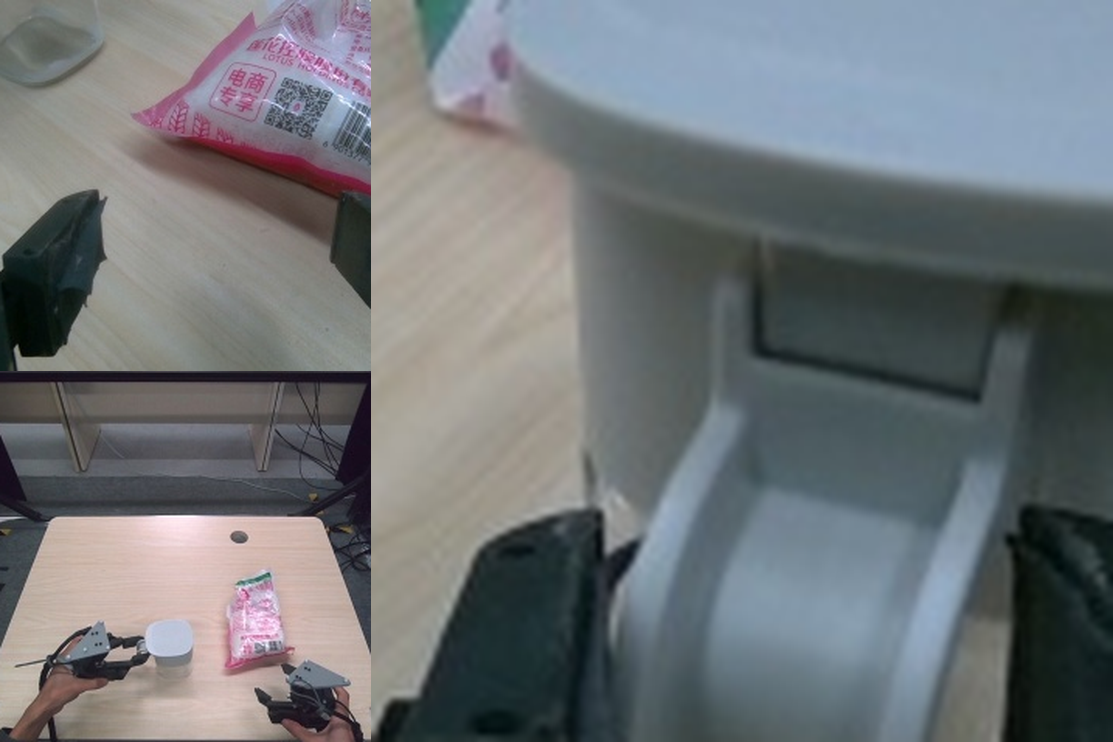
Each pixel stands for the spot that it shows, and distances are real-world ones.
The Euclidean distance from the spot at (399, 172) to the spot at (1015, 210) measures 0.271 m.
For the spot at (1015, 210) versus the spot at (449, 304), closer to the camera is the spot at (1015, 210).
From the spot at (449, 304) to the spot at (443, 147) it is 0.076 m.
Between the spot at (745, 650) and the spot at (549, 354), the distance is 0.183 m.
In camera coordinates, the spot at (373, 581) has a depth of 0.215 m.
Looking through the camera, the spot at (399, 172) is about 0.334 m away.
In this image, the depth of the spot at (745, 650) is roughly 0.091 m.
